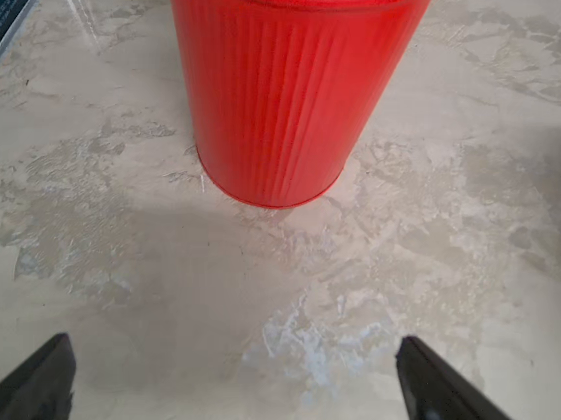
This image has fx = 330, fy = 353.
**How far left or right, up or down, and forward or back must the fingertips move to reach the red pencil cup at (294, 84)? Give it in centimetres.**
right: 2.0 centimeters, up: 5.7 centimeters, forward: 6.2 centimeters

